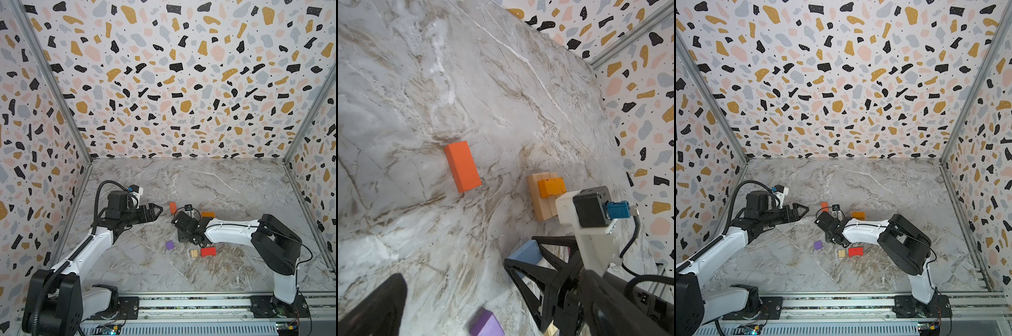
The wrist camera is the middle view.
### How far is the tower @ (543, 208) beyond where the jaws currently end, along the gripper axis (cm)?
roughly 20.2 centimeters

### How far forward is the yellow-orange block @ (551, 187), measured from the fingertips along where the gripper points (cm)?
roughly 21.9 centimeters

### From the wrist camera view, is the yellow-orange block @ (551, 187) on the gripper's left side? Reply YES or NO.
NO

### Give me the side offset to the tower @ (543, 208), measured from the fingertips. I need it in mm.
right 84 millimeters

